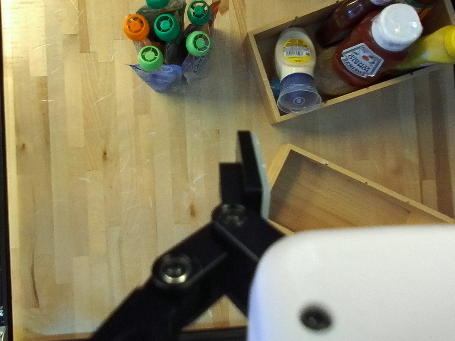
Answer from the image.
Query: Give the depth of the pale squeeze bottle at column 296, row 67 relative to the camera.
A) 101.0 inches
B) 21.8 inches
C) 46.9 inches
Result: B)
Query: Tell me if the ketchup bottle at column 368, row 49 is wider than 6 inches.
A) No
B) Yes
Result: A)
Query: Find the distance between the ketchup bottle at column 368, row 49 and the camera.
A) 40.3 inches
B) 19.4 inches
C) 83.4 inches
Result: B)
